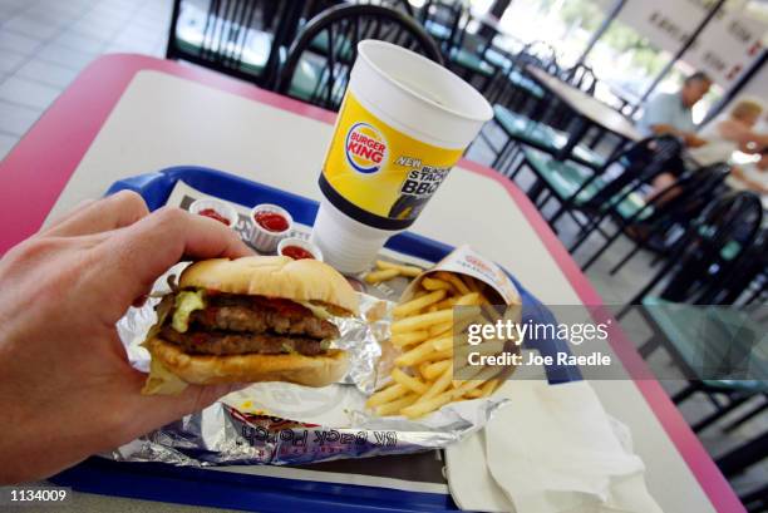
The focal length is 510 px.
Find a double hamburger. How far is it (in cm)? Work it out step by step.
Position in the image: (249, 324)
Opposite edges: (143, 344), (357, 306)
Apparent size = √((357 − 143)² + (344 − 306)²) = 217 px
Real size ≈ 11.4 cm
Distance from the camera = focal length × real size ÷ apparent size = 510 × 11.4 ÷ 217 = 26.8 cm
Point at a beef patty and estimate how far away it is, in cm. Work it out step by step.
Position in the image: (252, 327)
Opposite edges: (163, 327), (338, 329)
Apparent size = √((338 − 163)² + (329 − 327)²) = 175 px
Real size ≈ 9.6 cm
Distance from the camera = focal length × real size ÷ apparent size = 510 × 9.6 ÷ 175 = 28.0 cm
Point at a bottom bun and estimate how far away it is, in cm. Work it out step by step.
Position in the image: (249, 365)
Opposite edges: (153, 358), (344, 370)
Apparent size = √((344 − 153)² + (370 − 358)²) = 191 px
Real size ≈ 9.7 cm
Distance from the camera = focal length × real size ÷ apparent size = 510 × 9.7 ÷ 191 = 25.9 cm
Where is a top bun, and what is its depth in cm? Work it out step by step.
Position in the image: (274, 279)
Opposite edges: (185, 270), (353, 289)
Apparent size = √((353 − 185)² + (289 − 270)²) = 169 px
Real size ≈ 8.6 cm
Distance from the camera = focal length × real size ÷ apparent size = 510 × 8.6 ÷ 169 = 26.0 cm
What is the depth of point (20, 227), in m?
0.289
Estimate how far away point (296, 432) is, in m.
0.249
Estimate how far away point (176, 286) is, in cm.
26.9
